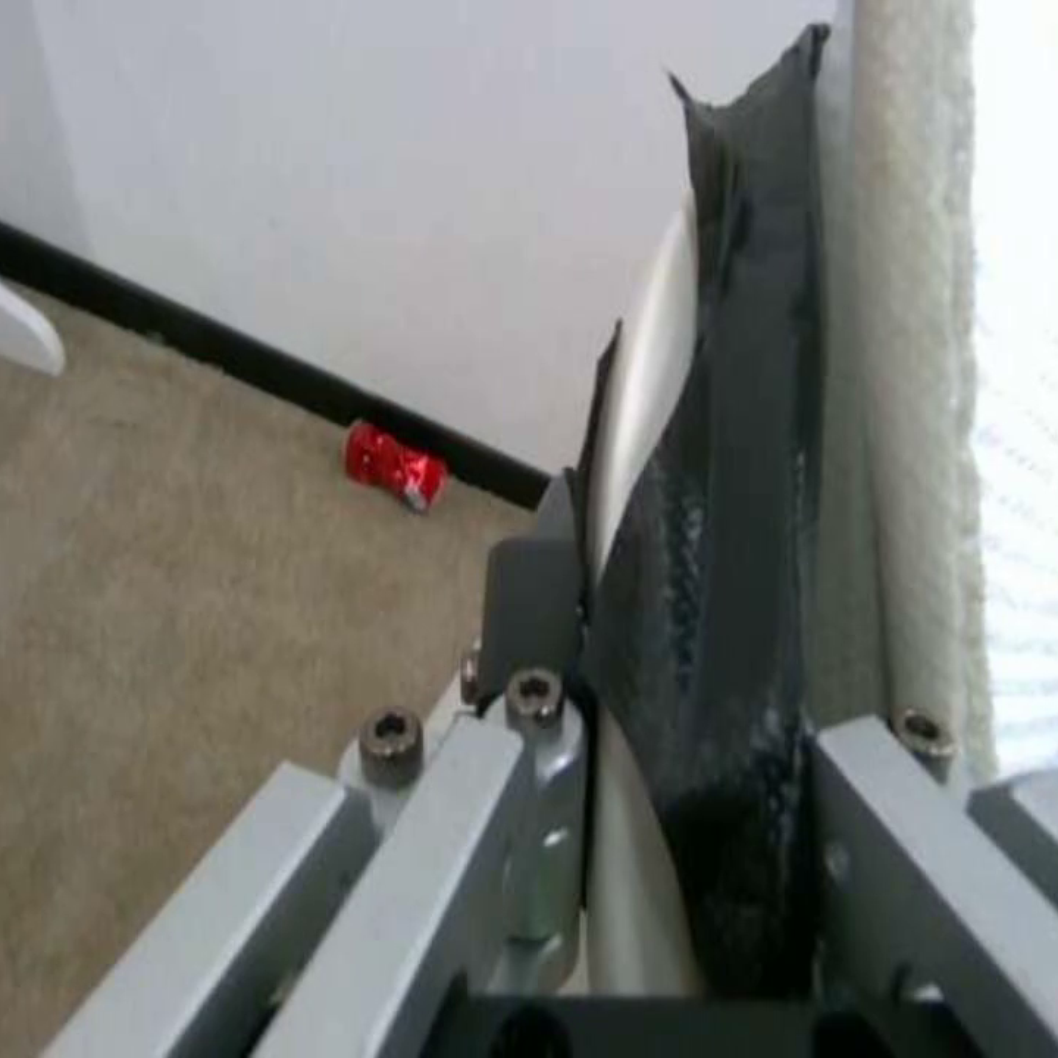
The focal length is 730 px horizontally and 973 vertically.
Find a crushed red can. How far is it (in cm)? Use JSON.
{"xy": [396, 465], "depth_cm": 95.4}
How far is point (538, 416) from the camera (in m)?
1.021
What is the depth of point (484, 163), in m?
0.848
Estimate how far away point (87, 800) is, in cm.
60.7
